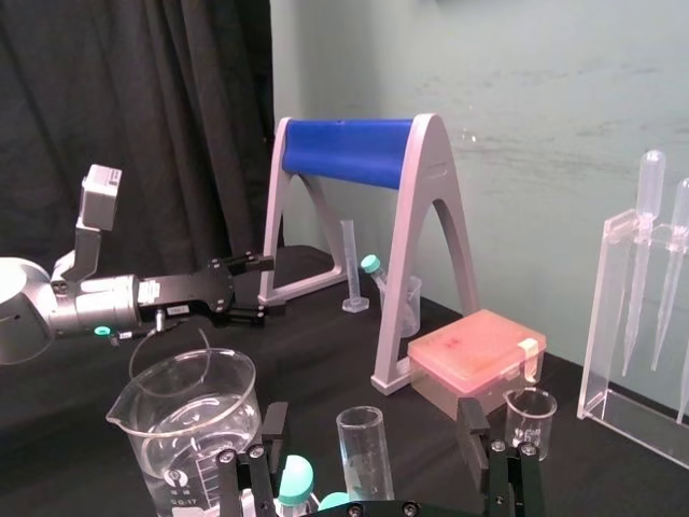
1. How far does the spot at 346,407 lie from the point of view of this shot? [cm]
about 43.5 centimeters
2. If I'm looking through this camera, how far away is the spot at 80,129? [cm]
about 107.9 centimeters
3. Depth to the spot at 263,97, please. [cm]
about 117.5 centimeters
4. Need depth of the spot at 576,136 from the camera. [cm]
about 65.0 centimeters
